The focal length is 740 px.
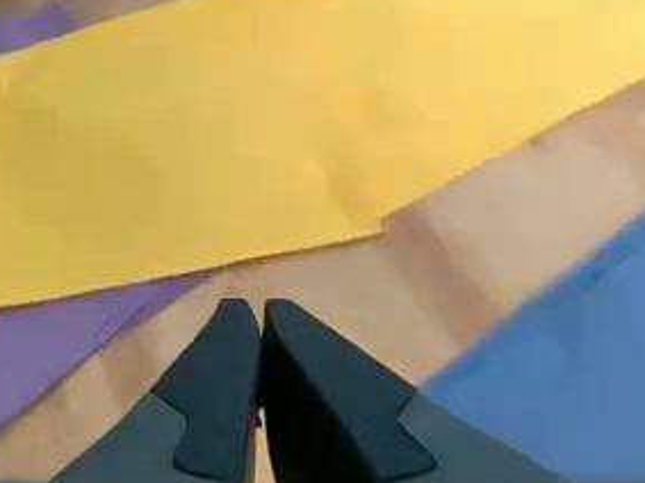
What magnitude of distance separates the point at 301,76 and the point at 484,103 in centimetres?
12.1

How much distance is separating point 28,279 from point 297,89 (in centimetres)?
22.5

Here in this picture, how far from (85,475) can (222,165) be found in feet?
1.443

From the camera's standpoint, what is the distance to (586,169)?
435mm

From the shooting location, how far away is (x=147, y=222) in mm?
484

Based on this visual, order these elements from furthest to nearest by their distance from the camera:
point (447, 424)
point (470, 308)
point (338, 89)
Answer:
point (338, 89)
point (470, 308)
point (447, 424)

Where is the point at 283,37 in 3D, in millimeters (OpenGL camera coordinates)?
(-29, 146, -524)

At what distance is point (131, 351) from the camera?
0.446 m

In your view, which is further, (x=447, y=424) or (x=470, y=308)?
(x=470, y=308)

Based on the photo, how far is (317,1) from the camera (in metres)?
0.532

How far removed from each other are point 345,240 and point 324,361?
1.191 ft

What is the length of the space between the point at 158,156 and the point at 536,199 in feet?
0.801

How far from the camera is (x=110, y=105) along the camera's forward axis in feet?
1.757

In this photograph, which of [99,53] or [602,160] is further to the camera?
[99,53]

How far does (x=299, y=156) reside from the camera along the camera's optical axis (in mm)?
480

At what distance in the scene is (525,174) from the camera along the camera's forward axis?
441 millimetres

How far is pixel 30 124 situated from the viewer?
546 millimetres

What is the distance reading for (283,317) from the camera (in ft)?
0.322

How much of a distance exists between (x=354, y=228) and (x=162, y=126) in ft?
0.540

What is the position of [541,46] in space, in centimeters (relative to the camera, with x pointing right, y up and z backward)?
(13.1, 12.0, -47.5)

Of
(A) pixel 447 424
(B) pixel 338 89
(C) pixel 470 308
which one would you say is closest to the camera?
(A) pixel 447 424

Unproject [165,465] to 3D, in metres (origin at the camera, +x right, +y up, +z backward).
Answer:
(-0.013, -0.018, -0.060)

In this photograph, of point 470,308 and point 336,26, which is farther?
point 336,26
